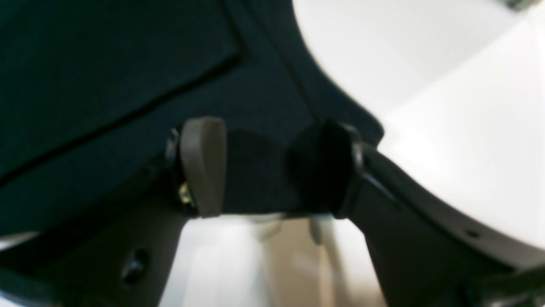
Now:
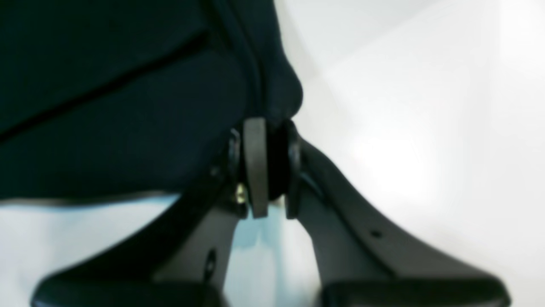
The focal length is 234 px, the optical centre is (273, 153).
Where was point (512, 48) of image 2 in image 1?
out of view
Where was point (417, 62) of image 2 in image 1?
[459, 102]
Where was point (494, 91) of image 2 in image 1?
out of view
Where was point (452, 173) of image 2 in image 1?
[507, 223]
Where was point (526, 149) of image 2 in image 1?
out of view
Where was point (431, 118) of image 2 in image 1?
[480, 163]
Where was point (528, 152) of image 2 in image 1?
out of view
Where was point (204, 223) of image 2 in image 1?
on the gripper
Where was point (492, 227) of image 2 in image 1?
out of view
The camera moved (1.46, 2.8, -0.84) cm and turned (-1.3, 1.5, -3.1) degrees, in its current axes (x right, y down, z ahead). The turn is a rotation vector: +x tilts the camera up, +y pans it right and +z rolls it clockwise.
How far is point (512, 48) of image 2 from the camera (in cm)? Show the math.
Match in image 1: out of view, so can't triangulate
Depth by eye ≈ 13.4 cm
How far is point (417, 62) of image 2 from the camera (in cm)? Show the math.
Match in image 1: (459, 102)
Lens distortion: small
Corrected for the turn = (459, 102) rotated by (1.3, -1.5, 3.1) degrees = (453, 107)
Parallax in y = 107 - 62 = 45 px
Pixels from centre = 107 - 153 = -46 px
Depth = (focal length * move down - pixels from centre * move ahead) / parallax = (234 * 2.8 - (-46) * (-0.84)) / 45 = (655.2 - 38.64) / 45 = 616.56 / 45 = 13.7 cm
